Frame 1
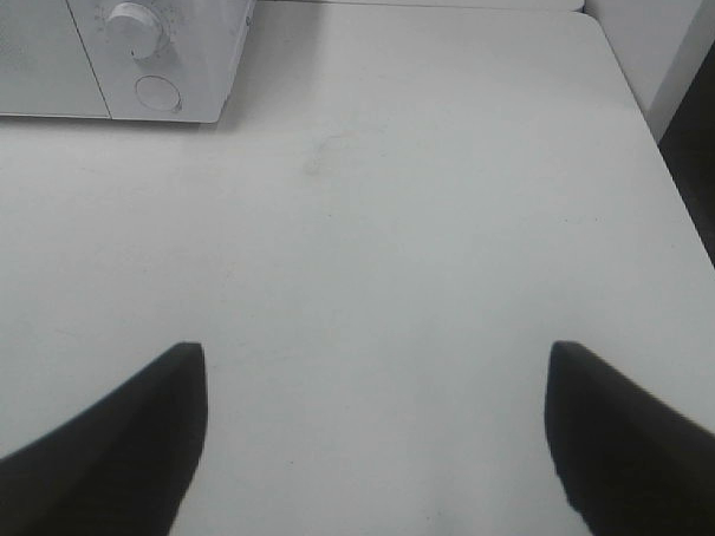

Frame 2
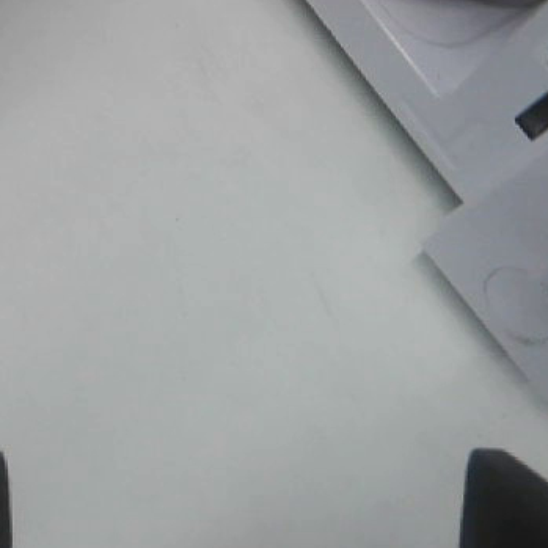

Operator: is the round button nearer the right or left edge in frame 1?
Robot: left
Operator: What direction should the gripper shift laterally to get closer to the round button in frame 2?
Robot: right
